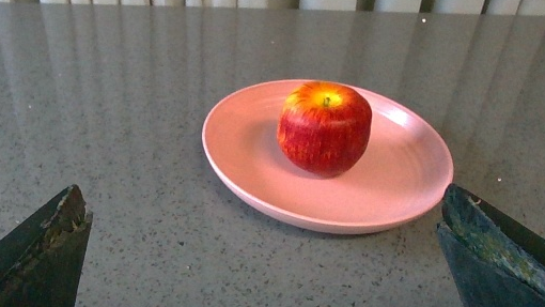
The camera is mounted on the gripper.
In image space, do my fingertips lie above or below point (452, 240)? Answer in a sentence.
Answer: In the picture, the fingertips are above point (452, 240).
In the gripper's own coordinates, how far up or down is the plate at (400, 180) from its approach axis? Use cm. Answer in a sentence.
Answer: It's 15 centimeters down in the gripper's frame.
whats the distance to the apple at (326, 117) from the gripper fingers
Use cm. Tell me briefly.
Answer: Roughly 21 centimeters.
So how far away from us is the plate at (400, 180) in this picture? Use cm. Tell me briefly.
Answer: Around 33 centimeters.
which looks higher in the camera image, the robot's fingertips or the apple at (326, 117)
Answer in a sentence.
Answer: The apple at (326, 117) is higher in the camera image.
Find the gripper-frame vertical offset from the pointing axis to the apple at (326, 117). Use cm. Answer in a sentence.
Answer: Move 9 centimeters down.
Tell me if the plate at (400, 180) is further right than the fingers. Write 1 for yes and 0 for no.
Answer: 1
